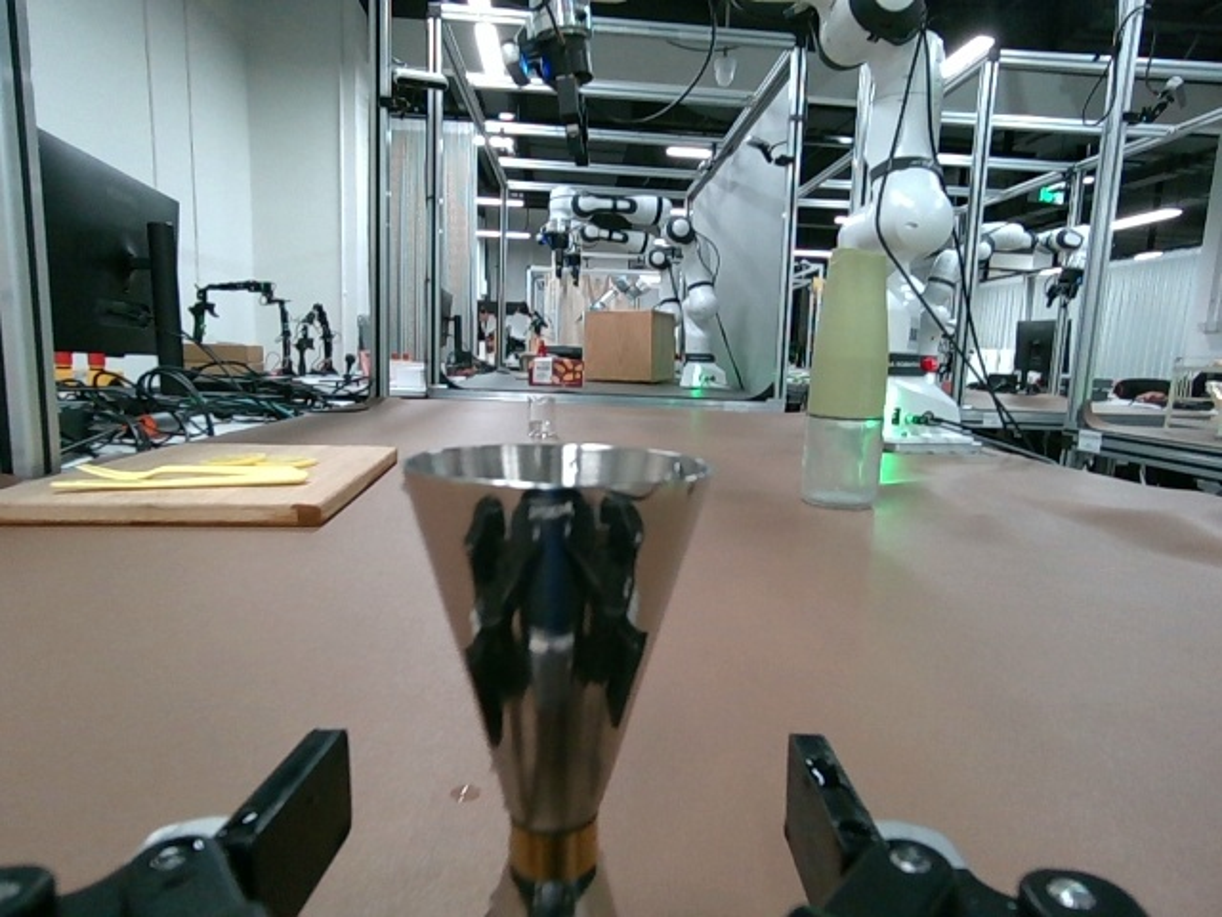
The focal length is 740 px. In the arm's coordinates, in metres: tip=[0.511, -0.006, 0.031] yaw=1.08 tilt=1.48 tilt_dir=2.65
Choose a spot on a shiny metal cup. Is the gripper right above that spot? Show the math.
Shiny metal cup: pixel (554, 631)
Spot straight below the gripper: (571, 816)
Gap right in the picture ≈ -0.002 m
Gap up in the picture ≈ -0.027 m (measured parallel to the ground, though from here the point appears above the landing spot)
Picture right, in the arm's axes = (cos(yaw), sin(yaw)) = (cos(1.08), sin(1.08)) = (0.471, 0.882)
Picture up, in the arm's axes = (-sin(yaw), cos(yaw)) = (-0.882, 0.471)
Move = gap right · picture right + gap up · picture up = -0.002 · (0.471, 0.882) + (-0.027) · (-0.882, 0.471) = (0.023, -0.014) m
Goal = tip + move = (0.511, -0.006) + (0.023, -0.014) = (0.534, -0.020) m
Distance to move = √(0.023² + (-0.014)²) = 0.027 m
Lined up (within 0.02 m)? 0.027 ≥ 0.02, so no
